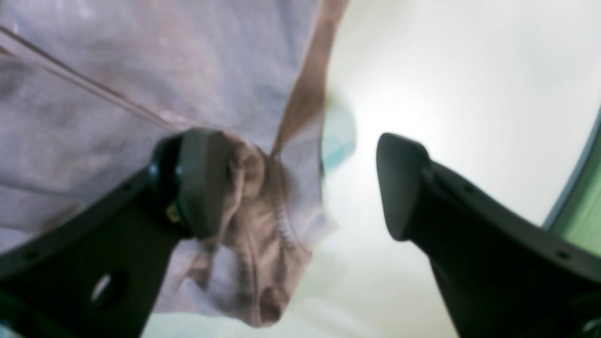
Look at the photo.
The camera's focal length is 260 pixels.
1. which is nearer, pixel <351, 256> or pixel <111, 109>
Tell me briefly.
That's pixel <111, 109>.
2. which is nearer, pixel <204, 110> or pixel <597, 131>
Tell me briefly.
That's pixel <204, 110>.
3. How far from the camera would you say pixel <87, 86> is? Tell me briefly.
Roughly 8.9 cm.
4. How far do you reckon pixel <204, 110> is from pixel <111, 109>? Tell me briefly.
I'd say 3.3 cm.
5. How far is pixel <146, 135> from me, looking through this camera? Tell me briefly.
It's about 9.9 cm away.
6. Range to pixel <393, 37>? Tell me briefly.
That's 10.6 cm.
